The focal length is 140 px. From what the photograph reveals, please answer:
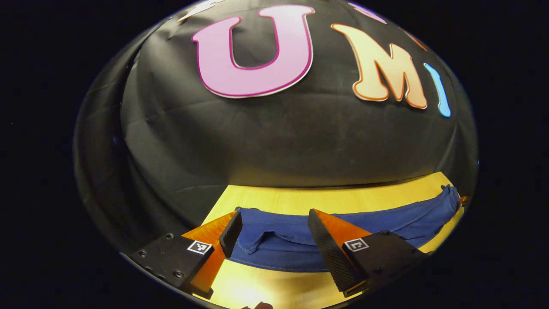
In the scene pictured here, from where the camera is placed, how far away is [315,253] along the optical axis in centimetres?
20.6

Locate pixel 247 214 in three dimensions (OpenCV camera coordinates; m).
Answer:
(-0.076, 0.189, 0.362)

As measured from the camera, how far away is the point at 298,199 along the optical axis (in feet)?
1.38

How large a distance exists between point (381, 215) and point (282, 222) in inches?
11.18

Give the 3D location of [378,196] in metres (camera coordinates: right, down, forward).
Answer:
(0.356, 0.154, 0.348)

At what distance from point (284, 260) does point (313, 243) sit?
0.07m

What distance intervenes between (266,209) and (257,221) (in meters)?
0.07

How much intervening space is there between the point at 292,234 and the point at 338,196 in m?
0.22

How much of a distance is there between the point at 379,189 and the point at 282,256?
0.41 metres

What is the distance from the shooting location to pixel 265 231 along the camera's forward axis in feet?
0.92

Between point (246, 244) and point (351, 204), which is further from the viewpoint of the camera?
point (351, 204)

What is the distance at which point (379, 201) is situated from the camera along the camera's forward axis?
0.32 m

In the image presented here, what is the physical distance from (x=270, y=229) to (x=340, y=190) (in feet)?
0.93

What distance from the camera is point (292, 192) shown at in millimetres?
454

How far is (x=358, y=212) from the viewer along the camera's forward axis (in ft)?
1.03

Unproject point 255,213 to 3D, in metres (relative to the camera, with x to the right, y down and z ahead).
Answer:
(-0.053, 0.185, 0.363)

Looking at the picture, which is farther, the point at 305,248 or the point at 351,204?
the point at 351,204

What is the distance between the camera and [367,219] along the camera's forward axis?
0.27 meters

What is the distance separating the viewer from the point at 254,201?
1.419 feet

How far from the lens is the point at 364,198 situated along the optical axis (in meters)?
0.36
